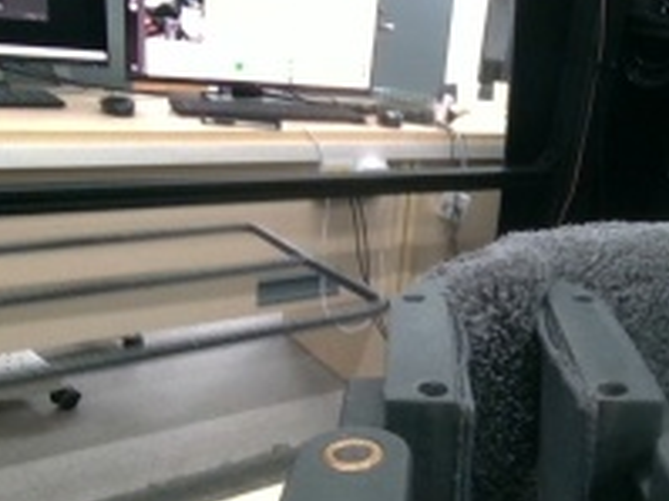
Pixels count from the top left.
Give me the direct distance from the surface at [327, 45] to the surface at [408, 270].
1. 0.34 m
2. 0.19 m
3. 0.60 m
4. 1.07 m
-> 3
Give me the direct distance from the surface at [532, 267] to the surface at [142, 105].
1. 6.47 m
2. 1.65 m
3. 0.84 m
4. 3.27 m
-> 2
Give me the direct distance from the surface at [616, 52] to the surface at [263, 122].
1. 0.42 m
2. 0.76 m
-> 2
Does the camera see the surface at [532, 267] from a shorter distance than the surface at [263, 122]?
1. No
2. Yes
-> 2
